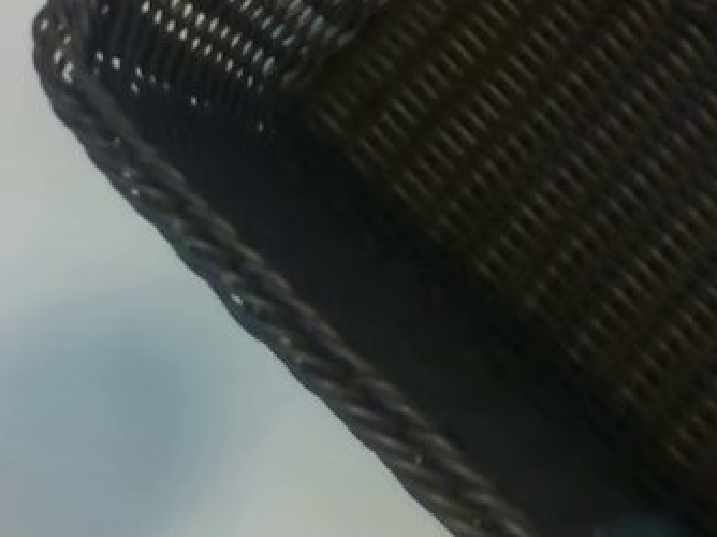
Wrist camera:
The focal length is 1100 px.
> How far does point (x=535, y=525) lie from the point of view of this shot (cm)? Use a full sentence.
From the viewpoint of this photo, point (x=535, y=525) is 26.0 centimetres away.
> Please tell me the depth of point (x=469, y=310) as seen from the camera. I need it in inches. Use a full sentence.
Measured from the camera, point (x=469, y=310) is 13.9 inches away.
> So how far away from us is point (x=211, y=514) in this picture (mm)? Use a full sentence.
Point (x=211, y=514) has a depth from the camera of 364 millimetres.
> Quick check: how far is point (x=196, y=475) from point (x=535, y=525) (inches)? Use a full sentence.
In the real scene, point (x=196, y=475) and point (x=535, y=525) are separated by 5.7 inches, point to point.
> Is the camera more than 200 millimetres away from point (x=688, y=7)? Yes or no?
yes
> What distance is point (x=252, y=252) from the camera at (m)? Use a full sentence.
The distance between the lens and point (x=252, y=252) is 0.293 metres.
